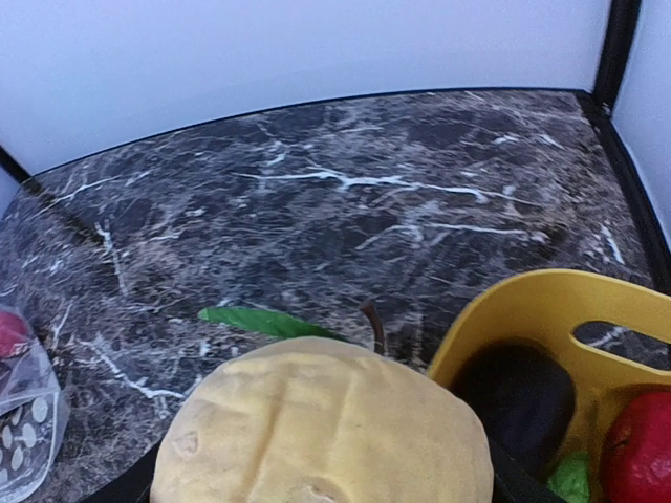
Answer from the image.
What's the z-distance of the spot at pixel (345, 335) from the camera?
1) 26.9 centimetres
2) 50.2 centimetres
1
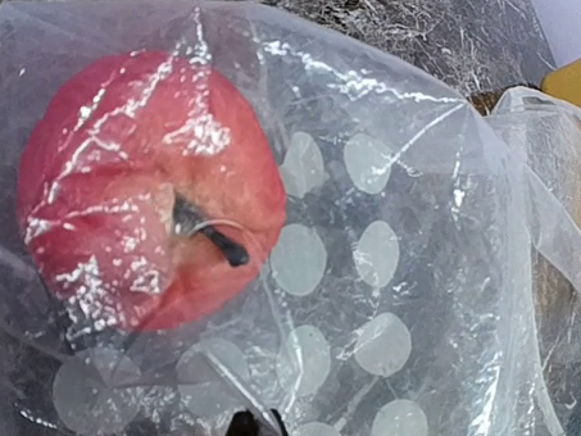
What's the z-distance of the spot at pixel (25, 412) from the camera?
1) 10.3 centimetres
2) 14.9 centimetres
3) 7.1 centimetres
1
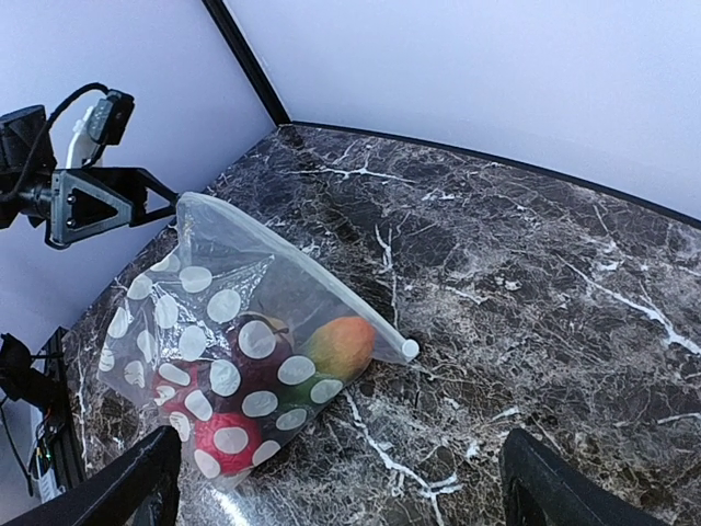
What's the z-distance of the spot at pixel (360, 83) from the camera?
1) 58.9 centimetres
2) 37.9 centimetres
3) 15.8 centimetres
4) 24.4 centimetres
1
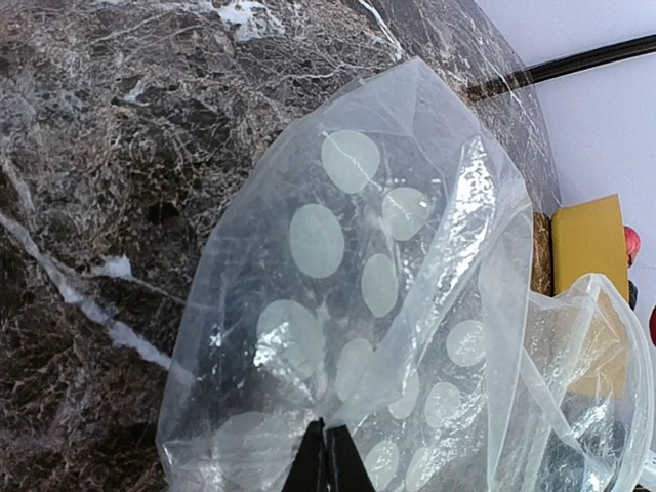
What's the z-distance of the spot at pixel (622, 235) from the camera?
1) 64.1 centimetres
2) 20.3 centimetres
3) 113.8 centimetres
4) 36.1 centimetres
4
